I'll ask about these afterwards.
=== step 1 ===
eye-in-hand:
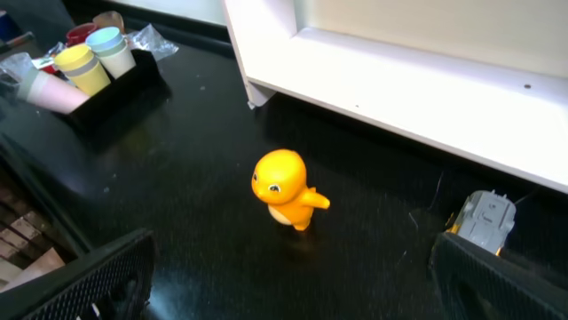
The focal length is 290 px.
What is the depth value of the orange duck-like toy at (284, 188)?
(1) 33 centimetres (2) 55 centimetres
1

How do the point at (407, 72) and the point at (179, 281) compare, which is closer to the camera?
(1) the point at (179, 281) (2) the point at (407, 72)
1

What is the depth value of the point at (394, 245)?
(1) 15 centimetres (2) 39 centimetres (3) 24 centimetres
2

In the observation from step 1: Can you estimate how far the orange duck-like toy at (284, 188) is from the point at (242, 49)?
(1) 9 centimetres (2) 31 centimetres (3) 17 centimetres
2

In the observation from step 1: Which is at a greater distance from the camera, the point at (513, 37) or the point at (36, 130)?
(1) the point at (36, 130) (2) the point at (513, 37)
1

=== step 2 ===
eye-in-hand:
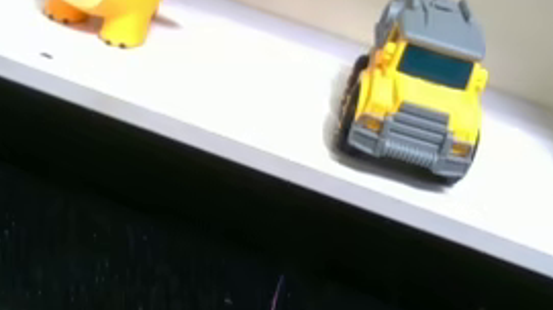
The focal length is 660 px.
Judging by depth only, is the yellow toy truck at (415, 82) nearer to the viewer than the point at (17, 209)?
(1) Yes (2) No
1

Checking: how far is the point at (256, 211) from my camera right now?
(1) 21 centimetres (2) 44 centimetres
2

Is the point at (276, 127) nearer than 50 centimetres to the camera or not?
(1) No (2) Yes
2

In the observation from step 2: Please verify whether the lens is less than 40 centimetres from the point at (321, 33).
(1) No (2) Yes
1

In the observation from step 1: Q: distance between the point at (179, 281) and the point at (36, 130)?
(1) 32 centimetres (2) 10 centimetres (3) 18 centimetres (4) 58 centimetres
4

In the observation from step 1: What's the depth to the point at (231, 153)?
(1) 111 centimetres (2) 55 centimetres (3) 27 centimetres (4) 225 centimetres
2

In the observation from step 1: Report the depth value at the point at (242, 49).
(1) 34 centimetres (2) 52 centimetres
2

